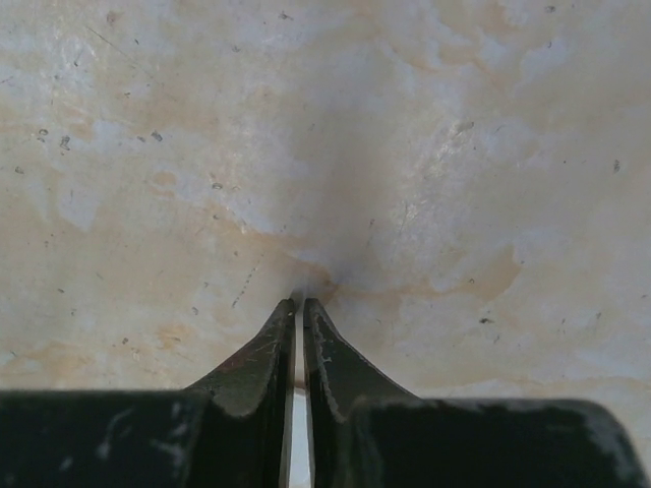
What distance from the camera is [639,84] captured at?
11.8 centimetres

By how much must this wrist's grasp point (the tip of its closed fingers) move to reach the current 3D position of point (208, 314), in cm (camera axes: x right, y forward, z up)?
(-3.3, 0.5, -0.3)

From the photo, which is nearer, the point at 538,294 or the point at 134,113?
the point at 134,113

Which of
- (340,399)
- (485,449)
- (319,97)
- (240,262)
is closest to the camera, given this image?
(485,449)

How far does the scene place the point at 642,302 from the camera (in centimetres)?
14.7

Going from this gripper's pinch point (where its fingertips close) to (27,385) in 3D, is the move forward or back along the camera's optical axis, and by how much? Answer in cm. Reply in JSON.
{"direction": "forward", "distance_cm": 2.2}

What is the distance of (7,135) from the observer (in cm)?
12.7

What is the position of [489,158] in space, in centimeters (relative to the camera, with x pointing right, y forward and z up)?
(4.7, 12.7, 2.5)

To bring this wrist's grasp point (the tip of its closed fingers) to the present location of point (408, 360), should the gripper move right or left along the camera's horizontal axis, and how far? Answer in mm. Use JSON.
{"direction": "right", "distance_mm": 39}

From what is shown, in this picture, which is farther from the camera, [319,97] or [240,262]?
[240,262]

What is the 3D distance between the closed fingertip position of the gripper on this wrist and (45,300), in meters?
0.091

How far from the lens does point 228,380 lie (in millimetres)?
80

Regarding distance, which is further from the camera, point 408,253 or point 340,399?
point 408,253

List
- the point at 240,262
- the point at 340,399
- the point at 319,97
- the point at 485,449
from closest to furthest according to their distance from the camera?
1. the point at 485,449
2. the point at 340,399
3. the point at 319,97
4. the point at 240,262

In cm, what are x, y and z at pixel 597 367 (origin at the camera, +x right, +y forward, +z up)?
(9.7, 15.9, -4.4)

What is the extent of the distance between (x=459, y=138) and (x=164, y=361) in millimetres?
129

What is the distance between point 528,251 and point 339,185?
2.49 inches

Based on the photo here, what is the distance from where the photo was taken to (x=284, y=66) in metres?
0.118

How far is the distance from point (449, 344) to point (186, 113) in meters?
0.115

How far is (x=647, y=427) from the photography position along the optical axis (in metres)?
0.170

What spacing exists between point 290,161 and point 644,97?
0.319 ft

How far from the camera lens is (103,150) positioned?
5.08 inches

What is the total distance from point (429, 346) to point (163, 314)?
0.312 ft

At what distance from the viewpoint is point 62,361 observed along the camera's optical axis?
165 mm

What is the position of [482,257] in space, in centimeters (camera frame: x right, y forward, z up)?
(5.0, 14.1, -0.4)

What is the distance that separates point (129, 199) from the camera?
0.444 ft

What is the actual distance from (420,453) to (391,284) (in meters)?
0.116
